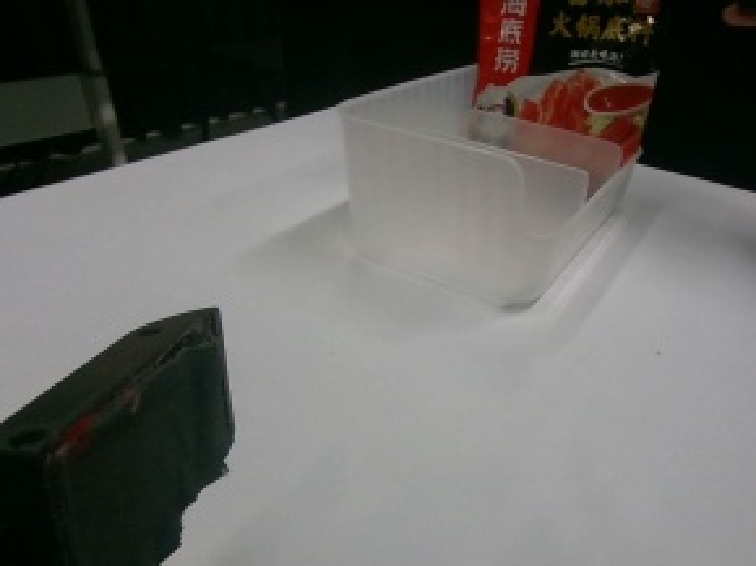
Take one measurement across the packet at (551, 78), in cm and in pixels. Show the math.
True size ≈ 13.6 cm
Edge pixels: (479, 76), (656, 82)
Size in pixels = √((656 - 479)² + (82 - 76)²) = 177 px
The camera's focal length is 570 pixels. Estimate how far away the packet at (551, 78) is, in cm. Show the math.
Distance from the camera = focal length × true size / size in pixels = 570 × 13.6 / 177 = 43.8 cm
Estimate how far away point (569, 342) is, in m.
0.314
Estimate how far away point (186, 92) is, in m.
2.353
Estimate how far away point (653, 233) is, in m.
0.439
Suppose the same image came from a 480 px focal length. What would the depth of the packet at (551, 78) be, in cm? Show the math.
Distance from the camera = focal length × true size / size in pixels = 480 × 13.6 / 177 = 36.9 cm
